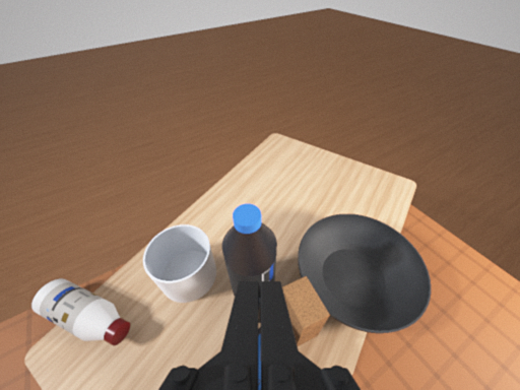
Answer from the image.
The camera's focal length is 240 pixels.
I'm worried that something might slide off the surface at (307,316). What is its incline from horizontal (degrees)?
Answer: ~0°
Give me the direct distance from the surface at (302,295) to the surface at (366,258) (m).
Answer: ~0.18 m
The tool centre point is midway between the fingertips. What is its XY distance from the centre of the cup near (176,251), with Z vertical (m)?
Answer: ~0.18 m
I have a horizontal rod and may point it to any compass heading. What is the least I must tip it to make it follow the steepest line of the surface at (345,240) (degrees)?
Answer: ~32°
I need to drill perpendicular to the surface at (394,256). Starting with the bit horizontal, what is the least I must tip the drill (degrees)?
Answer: ~50°
